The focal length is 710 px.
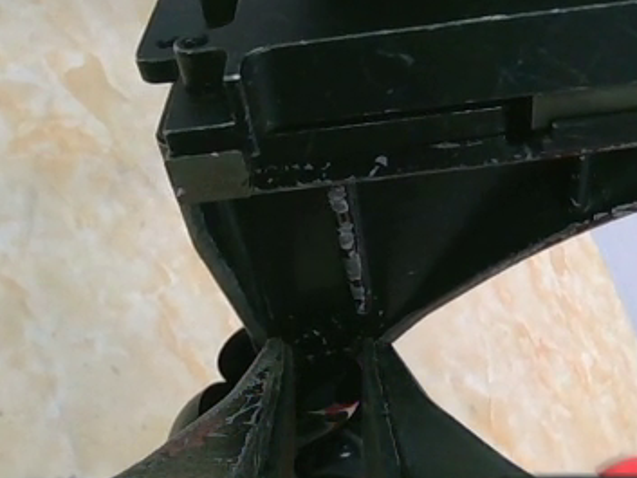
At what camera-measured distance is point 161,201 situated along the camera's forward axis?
1.202 ft

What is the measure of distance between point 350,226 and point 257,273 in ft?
0.074

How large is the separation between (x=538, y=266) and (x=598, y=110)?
50.1 cm

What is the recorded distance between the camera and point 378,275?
133 millimetres

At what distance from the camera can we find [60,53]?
36.7 cm

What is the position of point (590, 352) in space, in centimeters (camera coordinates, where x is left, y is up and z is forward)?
(-22.3, -9.3, 56.5)

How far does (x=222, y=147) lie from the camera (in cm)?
8.0

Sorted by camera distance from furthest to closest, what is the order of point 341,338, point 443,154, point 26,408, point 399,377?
point 26,408, point 341,338, point 399,377, point 443,154

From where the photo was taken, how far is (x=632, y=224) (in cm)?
63.0

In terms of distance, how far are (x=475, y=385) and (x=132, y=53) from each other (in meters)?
0.292

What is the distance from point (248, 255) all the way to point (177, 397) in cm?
21.8

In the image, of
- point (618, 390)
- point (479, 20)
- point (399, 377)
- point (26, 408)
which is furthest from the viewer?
point (618, 390)

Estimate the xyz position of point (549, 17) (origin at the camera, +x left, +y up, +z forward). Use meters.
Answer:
(-0.025, 0.024, 0.077)

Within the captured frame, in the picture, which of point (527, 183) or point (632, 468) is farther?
point (632, 468)

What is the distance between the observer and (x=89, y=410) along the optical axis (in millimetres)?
298

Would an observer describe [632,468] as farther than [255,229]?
Yes

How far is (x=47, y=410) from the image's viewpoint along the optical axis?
0.945ft

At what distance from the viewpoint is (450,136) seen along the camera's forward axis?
0.316 ft

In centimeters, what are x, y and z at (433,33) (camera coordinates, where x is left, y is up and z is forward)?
(-1.3, 2.3, 7.8)

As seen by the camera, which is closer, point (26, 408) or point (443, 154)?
point (443, 154)

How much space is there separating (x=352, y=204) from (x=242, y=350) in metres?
0.058

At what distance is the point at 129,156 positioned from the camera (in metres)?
0.366
